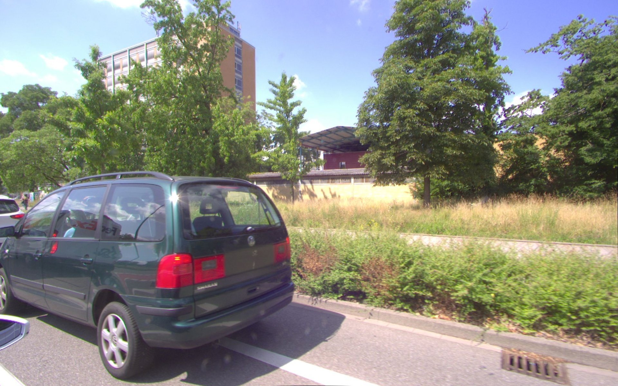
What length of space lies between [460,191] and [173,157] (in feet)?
64.5

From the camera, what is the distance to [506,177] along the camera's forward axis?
2036 centimetres

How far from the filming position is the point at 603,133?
57.0 ft

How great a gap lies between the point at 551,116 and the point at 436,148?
738 cm

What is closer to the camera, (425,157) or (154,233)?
(154,233)

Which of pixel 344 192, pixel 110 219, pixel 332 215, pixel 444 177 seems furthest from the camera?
pixel 344 192

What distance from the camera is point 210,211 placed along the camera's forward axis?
4008 mm

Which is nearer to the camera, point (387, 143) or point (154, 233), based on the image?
point (154, 233)

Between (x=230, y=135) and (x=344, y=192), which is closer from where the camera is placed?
(x=230, y=135)

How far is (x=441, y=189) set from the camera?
2198cm

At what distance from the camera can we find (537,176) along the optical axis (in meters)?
19.1

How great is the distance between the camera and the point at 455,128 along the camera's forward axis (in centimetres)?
1457

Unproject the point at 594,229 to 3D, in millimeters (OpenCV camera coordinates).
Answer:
(8482, 864, 9389)

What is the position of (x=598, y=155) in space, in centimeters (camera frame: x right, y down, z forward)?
(1394, -201, 1523)

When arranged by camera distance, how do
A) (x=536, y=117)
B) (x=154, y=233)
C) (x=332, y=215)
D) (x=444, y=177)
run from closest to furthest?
(x=154, y=233), (x=332, y=215), (x=444, y=177), (x=536, y=117)

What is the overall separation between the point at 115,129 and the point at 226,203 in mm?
6773

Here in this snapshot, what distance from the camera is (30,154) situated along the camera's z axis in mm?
27035

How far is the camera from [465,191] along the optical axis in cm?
2064

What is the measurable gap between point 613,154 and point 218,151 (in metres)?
22.4

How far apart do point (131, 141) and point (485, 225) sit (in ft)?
38.3

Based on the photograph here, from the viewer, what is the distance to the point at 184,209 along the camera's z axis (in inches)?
101

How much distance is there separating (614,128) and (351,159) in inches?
1446

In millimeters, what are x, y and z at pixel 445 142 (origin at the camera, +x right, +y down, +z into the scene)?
(5904, -2352, 13696)
